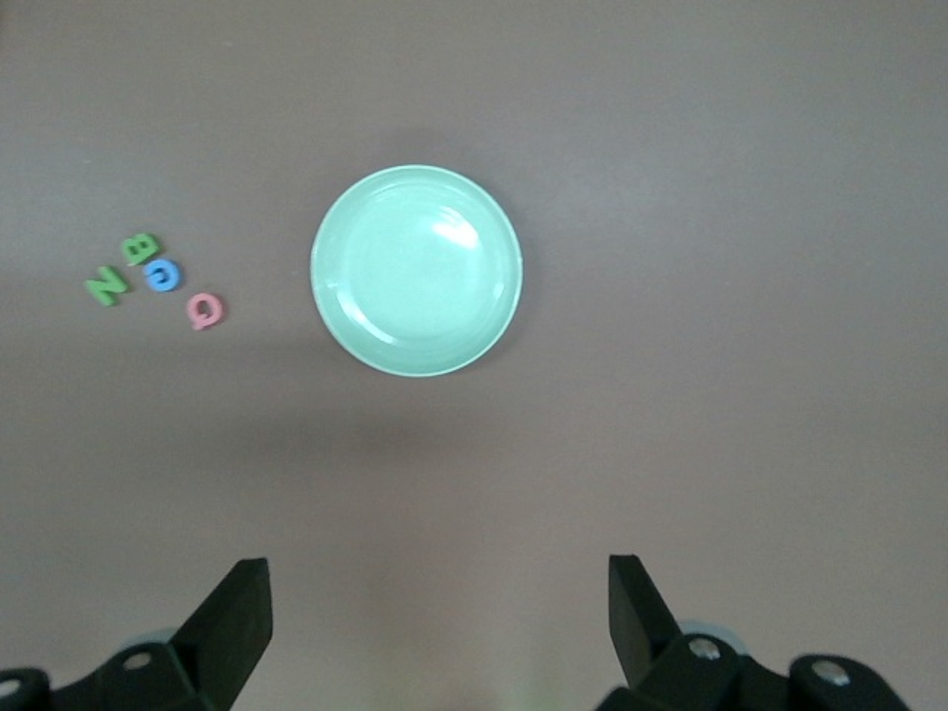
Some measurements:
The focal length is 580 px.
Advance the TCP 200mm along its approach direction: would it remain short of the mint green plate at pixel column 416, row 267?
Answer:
yep
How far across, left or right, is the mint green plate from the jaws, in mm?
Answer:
The left-right offset of the mint green plate with respect to the end effector is 45mm to the left.
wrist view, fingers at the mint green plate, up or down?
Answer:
Per the wrist feed, pointing the jaws at the mint green plate needs a move up.
